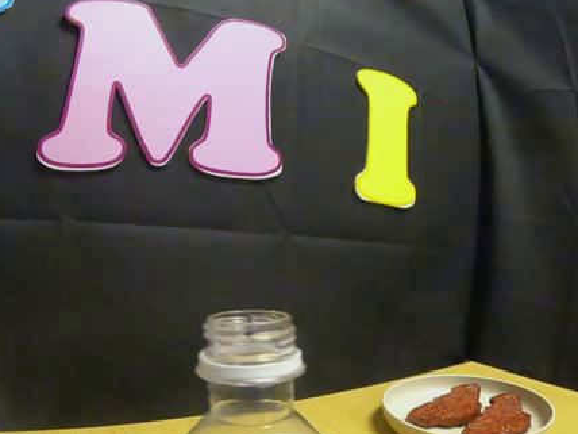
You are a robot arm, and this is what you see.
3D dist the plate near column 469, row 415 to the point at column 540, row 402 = 9 cm
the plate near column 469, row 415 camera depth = 40 cm
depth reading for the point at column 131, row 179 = 51 cm
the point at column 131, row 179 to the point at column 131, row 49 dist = 21 cm
